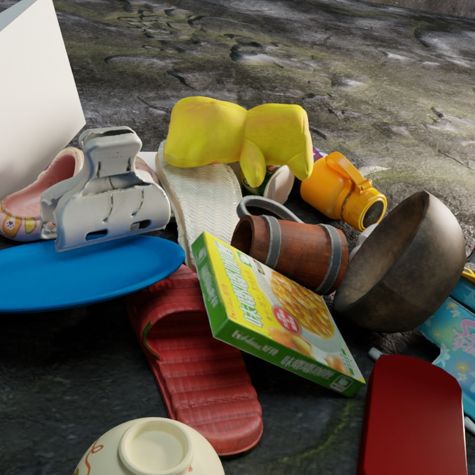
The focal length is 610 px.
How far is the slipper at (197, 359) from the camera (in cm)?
56.1
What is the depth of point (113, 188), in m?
0.576
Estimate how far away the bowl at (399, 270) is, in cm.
65.2
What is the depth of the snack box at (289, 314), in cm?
57.5
